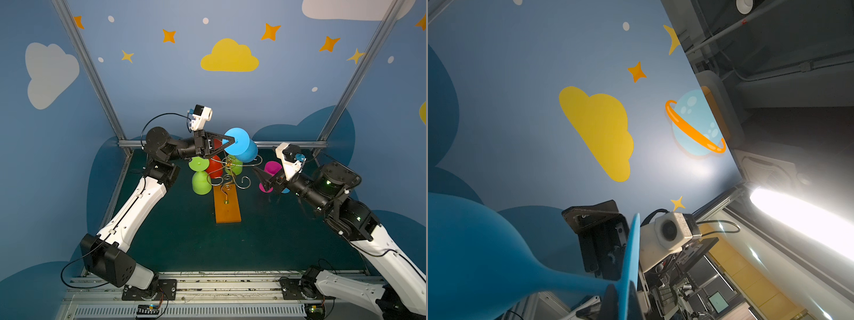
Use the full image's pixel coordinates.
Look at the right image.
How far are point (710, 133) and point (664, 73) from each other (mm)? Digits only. 275
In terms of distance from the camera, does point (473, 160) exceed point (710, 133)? no
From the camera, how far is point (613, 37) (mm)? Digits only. 616
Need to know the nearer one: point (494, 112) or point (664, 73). point (494, 112)
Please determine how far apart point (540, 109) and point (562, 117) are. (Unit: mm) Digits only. 70
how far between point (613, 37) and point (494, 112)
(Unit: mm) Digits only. 416
